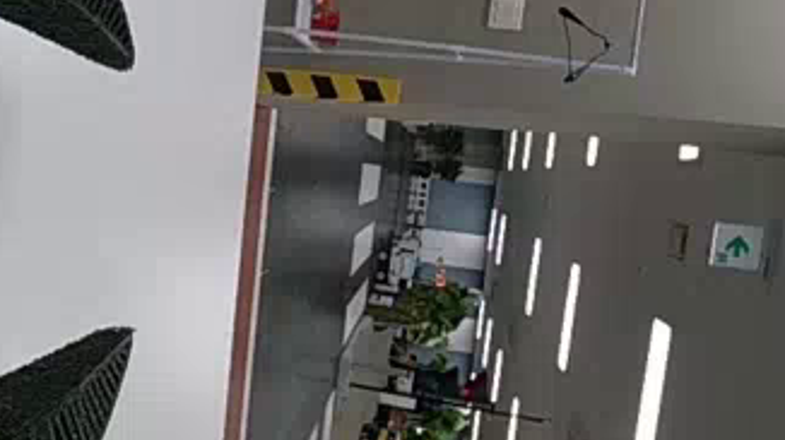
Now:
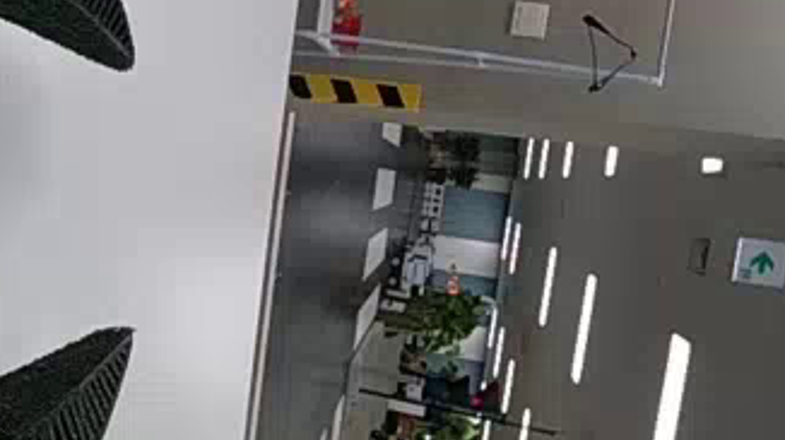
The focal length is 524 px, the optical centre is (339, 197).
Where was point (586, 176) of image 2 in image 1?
[568, 167]
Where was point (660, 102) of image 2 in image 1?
[634, 91]
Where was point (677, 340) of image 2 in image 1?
[659, 327]
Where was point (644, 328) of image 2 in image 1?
[627, 315]
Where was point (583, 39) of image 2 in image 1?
[559, 31]
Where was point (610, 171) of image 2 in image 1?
[591, 161]
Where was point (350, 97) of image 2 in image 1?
[330, 92]
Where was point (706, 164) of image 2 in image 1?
[683, 152]
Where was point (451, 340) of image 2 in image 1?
[439, 332]
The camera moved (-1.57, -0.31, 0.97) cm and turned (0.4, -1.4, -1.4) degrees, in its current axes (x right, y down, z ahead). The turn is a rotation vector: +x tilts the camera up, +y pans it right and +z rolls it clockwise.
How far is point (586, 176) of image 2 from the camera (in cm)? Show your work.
In image 1: (568, 167)
Lens distortion: small
Without the rotation = (568, 167) rotated by (-0.4, 1.4, 1.4) degrees = (584, 176)
Shift in x = 584 - 586 = -2 px, too small to triangulate
Depth ≈ 715.0 cm
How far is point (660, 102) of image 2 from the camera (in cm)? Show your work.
In image 1: (634, 91)
Lens distortion: small
Without the rotation = (634, 91) rotated by (-0.4, 1.4, 1.4) degrees = (653, 101)
Shift in x = 653 - 660 = -7 px, too small to triangulate
Depth ≈ 183.6 cm
